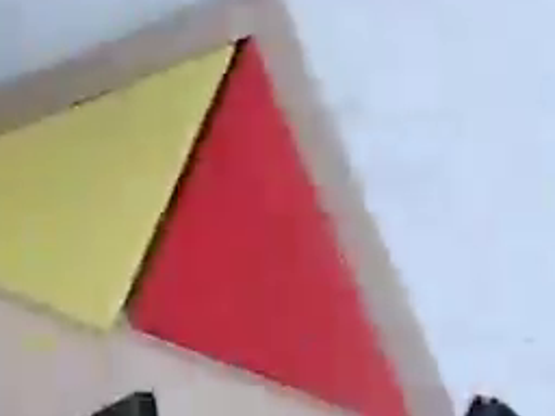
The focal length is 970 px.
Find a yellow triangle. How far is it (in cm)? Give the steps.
Location: (55, 185)
Edges: (23, 127), (104, 330)
Size in the image = sqrt((104 - 23)**2 + (330 - 127)**2) = 219 px
Real size ~ 4.9 cm
Distance = focal length * real size / size in the image = 970 * 4.9 / 219 = 21.7 cm
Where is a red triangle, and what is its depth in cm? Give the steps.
Location: (250, 250)
Edges: (130, 319), (337, 230)
Size in the image = sqrt((337 - 130)**2 + (319 - 230)**2) = 225 px
Real size ~ 5.1 cm
Distance = focal length * real size / size in the image = 970 * 5.1 / 225 = 22.0 cm
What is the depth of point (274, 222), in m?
0.22
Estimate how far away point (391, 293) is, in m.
0.23
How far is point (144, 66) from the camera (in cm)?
22.0
